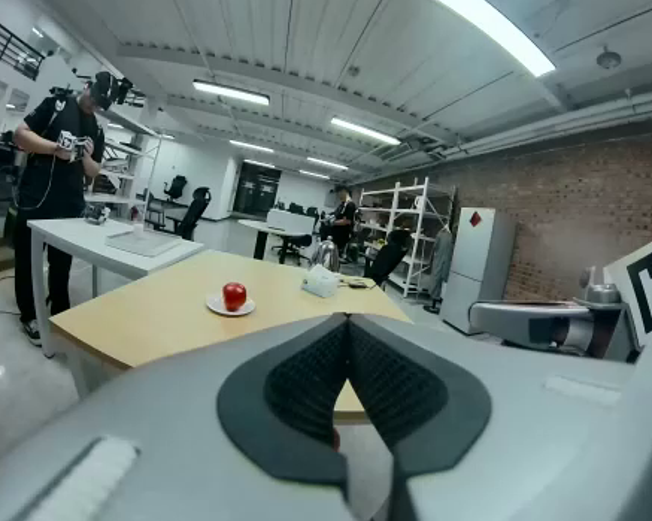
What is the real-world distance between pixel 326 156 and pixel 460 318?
4.464m

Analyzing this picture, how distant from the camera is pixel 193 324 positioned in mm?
564

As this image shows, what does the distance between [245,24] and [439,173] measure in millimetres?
3908

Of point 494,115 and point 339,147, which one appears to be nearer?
point 494,115

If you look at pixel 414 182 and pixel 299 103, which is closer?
pixel 299 103

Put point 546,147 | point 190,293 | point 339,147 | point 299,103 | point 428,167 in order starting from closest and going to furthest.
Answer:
point 190,293
point 546,147
point 299,103
point 428,167
point 339,147

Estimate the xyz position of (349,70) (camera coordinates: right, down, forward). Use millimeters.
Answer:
(258, -2240, 2073)

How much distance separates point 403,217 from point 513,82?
10.268 ft

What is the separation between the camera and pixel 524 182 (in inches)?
84.18

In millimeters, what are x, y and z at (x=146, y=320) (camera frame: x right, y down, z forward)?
(-452, 171, 510)

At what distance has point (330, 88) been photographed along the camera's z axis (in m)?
2.499

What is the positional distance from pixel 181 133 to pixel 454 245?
653.6 cm

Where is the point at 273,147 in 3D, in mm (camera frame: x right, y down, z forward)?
(-1309, -2683, 4913)

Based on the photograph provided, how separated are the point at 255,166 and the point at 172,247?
4909mm

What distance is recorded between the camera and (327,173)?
5427 mm

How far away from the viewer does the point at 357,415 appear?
1.319ft

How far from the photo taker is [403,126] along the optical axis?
112.05 inches

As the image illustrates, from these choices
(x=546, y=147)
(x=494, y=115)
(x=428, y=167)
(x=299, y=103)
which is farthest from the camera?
(x=428, y=167)

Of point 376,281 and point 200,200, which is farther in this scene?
point 200,200

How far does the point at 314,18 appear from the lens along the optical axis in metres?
1.338

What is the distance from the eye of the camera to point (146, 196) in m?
3.544

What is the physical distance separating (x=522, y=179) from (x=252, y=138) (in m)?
5.513

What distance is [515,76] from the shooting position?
1.333m
